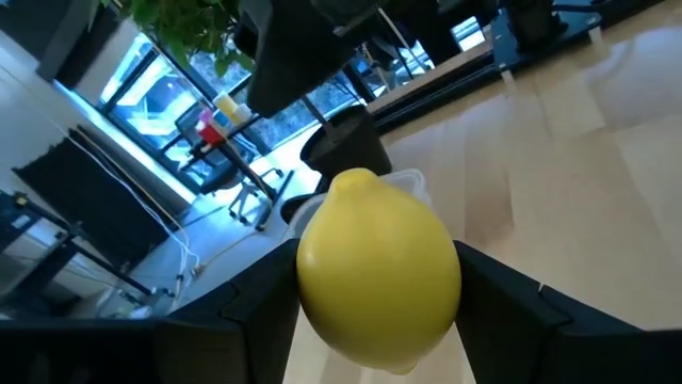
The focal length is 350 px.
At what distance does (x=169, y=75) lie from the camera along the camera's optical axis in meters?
3.617

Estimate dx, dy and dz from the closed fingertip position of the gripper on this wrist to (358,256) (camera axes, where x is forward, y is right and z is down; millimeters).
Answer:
(-25, -7, -4)

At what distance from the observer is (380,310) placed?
84mm

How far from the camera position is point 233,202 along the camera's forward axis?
11.151 feet

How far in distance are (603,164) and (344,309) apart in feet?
1.069

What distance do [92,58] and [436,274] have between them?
459.0 centimetres

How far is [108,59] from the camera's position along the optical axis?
3548 millimetres

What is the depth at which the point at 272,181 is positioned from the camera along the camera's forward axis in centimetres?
332.7

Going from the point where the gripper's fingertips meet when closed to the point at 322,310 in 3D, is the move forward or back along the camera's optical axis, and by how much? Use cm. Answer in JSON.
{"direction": "back", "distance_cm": 2.1}

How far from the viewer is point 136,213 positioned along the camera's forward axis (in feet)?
12.899

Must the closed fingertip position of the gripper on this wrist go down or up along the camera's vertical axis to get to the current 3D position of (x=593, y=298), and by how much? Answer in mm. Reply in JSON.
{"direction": "down", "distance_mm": 52}

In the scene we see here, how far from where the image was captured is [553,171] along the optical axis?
1.101 ft

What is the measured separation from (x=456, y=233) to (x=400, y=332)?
0.962 ft

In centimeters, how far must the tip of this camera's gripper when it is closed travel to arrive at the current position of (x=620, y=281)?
22.3

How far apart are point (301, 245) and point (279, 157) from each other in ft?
11.961

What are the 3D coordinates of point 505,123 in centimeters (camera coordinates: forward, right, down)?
(43.6, 20.5, -9.2)

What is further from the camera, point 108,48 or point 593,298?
point 108,48

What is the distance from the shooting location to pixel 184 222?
425.9cm

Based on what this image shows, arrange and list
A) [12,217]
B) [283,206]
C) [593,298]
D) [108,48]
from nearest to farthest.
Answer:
[593,298]
[283,206]
[12,217]
[108,48]

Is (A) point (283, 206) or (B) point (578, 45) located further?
(A) point (283, 206)

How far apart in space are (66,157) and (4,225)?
157.4cm

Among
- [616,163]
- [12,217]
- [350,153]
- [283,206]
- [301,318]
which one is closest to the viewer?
[616,163]

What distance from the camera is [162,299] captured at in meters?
2.981

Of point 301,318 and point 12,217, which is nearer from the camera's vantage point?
point 301,318

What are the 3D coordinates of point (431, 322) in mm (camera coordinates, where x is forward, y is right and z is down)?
(86, 22, 32)

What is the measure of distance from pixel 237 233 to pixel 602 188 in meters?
3.015

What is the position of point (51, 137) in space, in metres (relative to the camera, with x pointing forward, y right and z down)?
(3.578, -3.068, -0.612)
